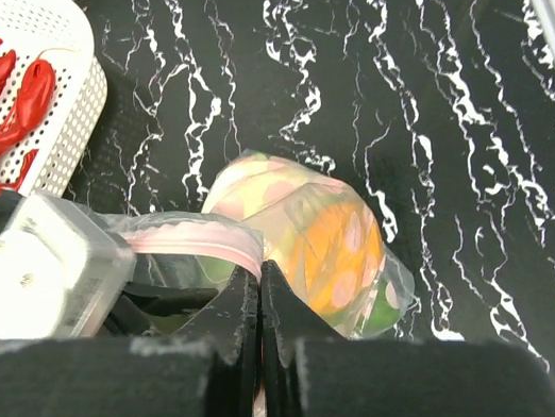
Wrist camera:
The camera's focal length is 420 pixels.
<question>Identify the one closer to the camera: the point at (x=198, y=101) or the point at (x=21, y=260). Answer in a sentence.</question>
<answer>The point at (x=21, y=260) is the nearer one.</answer>
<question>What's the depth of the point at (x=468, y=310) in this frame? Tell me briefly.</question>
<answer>Around 15.6 inches.</answer>
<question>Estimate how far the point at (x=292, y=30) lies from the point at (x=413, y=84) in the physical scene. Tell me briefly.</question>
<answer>About 5.7 inches apart.</answer>
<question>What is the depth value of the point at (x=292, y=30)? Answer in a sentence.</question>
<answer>The depth is 18.5 inches.</answer>
